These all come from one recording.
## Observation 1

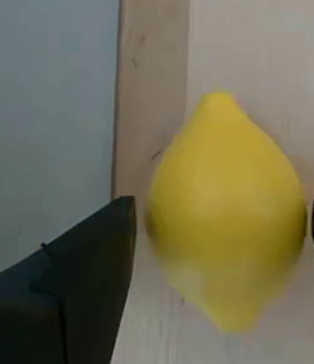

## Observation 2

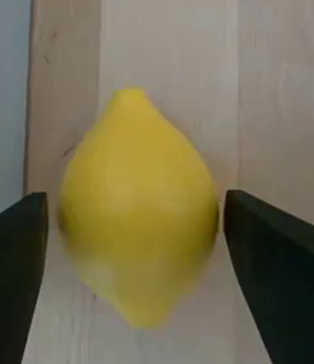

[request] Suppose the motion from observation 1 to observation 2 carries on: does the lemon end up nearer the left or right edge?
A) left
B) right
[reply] A
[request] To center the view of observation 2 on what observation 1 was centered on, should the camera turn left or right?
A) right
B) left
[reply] B
